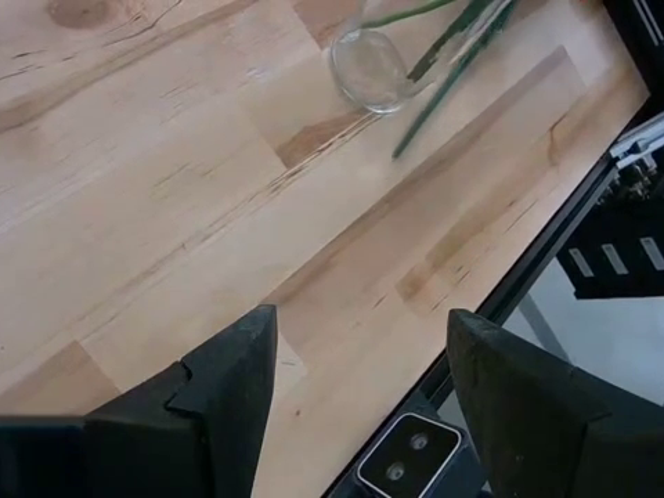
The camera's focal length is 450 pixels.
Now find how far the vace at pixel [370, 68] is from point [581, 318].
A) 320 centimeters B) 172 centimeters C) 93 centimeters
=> B
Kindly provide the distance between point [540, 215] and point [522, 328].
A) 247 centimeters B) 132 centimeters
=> B
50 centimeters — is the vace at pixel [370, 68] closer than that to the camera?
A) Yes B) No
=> A
